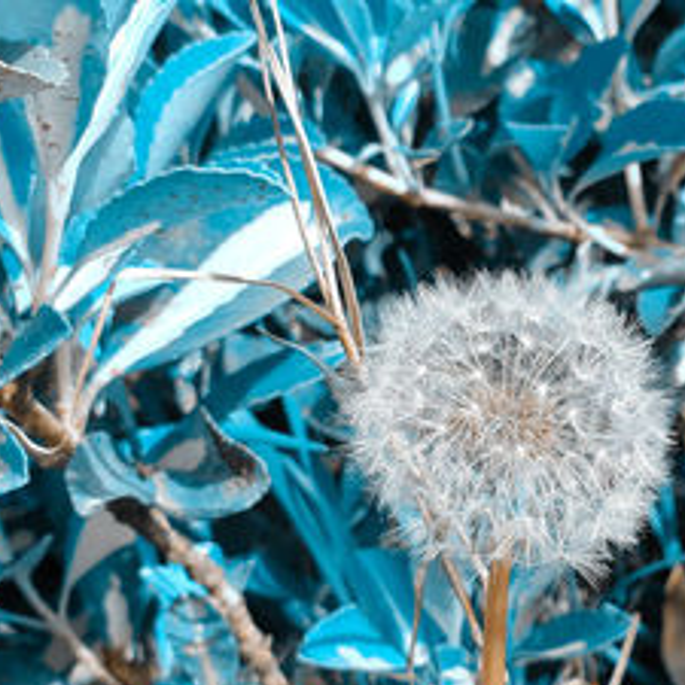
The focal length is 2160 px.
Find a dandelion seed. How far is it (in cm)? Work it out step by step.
Pixel: (509, 421)
Edges: (366, 357), (659, 485)
Size in the image = √((659 - 366)² + (485 - 357)²) = 320 px
Real size ≈ 4.7 cm
Depth = focal length · real size / size in the image = 2160 · 4.7 / 320 = 31.7 cm
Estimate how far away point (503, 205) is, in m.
0.410
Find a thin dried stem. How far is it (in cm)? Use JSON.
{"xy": [220, 598], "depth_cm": 37.8}
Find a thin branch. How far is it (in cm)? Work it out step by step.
Pixel: (476, 205)
Edges: (318, 156), (656, 245)
Size in the image = √((656 - 318)² + (245 - 156)²) = 350 px
Real size ≈ 6.5 cm
Depth = focal length · real size / size in the image = 2160 · 6.5 / 350 = 40.1 cm
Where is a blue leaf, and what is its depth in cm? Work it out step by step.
Pixel: (211, 245)
Edges: (92, 379), (336, 178)
Size in the image = √((336 - 92)² + (379 - 178)²) = 316 px
Real size ≈ 5.3 cm
Depth = focal length · real size / size in the image = 2160 · 5.3 / 316 = 36.2 cm
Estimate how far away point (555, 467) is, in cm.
30.8
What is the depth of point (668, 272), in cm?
40.6
